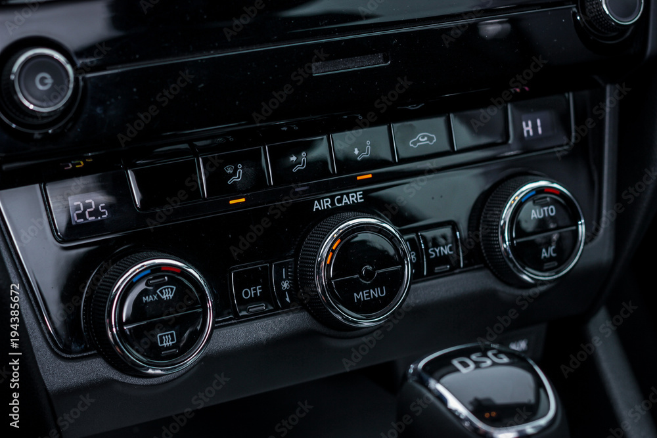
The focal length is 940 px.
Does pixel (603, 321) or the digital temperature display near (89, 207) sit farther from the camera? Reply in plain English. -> I think pixel (603, 321).
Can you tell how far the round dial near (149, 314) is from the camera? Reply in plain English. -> Its depth is about 0.331 m.
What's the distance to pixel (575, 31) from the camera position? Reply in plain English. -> 0.369 m.
